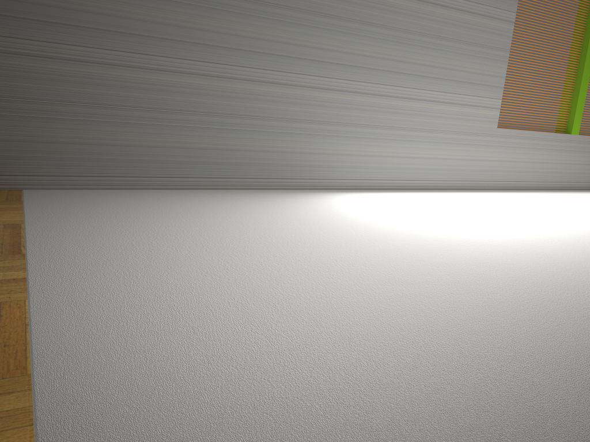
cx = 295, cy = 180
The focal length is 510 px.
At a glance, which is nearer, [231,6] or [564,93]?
[231,6]

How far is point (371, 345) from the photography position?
5.56ft

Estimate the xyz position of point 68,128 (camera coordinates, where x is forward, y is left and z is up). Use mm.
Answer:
(3398, 1509, 345)

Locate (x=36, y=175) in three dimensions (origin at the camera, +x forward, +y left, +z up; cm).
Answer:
(336, 171, 3)

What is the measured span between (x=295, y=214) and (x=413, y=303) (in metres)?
1.44

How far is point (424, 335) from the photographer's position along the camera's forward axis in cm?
180

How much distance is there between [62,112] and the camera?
3.36m

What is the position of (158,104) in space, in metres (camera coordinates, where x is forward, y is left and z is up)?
(3.64, 0.98, 0.54)

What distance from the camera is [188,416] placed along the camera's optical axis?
4.05 feet

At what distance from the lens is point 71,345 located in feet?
4.92

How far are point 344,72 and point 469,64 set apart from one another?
146 centimetres

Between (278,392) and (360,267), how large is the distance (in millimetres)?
1174

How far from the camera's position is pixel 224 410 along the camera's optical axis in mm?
1269

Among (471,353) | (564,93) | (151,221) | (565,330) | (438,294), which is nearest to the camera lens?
(471,353)

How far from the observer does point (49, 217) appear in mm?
2771

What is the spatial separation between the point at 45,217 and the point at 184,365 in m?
1.70

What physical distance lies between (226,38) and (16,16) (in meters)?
1.37

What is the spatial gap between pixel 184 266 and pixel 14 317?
0.74 metres

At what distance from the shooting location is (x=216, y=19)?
3727 millimetres

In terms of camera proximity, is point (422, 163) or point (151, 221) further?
point (422, 163)

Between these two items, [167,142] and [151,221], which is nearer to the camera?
[151,221]

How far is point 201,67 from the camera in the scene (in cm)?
374

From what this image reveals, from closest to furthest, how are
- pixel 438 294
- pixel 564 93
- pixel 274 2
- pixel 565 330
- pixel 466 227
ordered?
pixel 565 330
pixel 438 294
pixel 466 227
pixel 274 2
pixel 564 93
